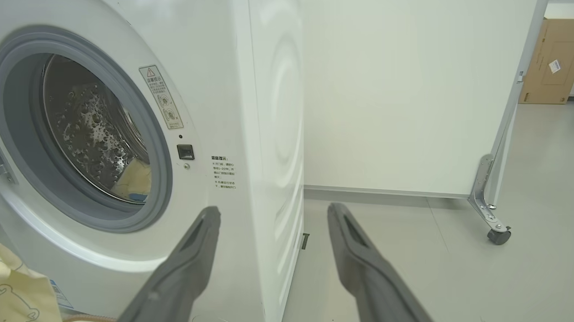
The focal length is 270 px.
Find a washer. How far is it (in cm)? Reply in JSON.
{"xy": [124, 80], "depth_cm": 34.8}
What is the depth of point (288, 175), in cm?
57.2
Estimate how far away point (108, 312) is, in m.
0.62
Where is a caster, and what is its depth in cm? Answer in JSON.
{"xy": [498, 237], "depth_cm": 82.6}
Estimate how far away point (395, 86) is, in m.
0.82
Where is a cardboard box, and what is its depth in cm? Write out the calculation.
Position in the image: (564, 36)
Edges: (542, 103), (570, 19)
Span in pixels = √((570 − 542)² + (103 − 19)²) = 89 px
True span ≈ 55.3 cm
Distance from the camera = focal length × true span ÷ span in pixels = 270 × 55.3 ÷ 89 = 167.8 cm
